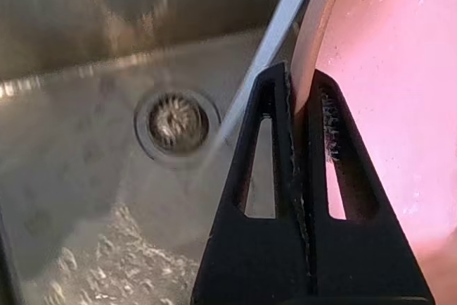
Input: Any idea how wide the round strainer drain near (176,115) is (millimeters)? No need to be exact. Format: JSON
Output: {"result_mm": 103}
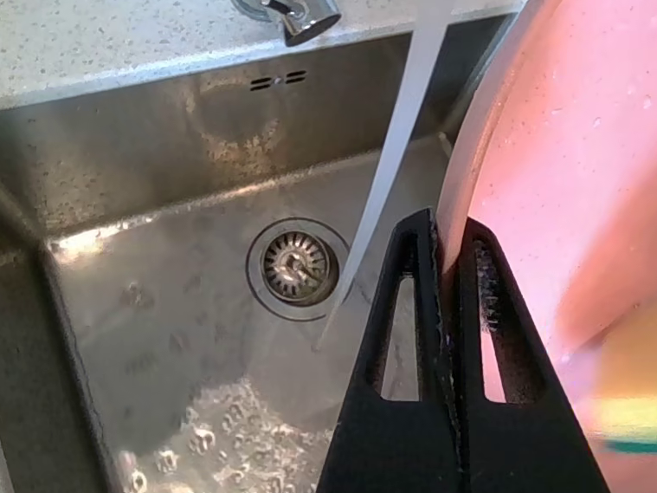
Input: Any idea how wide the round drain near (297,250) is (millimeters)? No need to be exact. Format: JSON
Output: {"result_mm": 102}
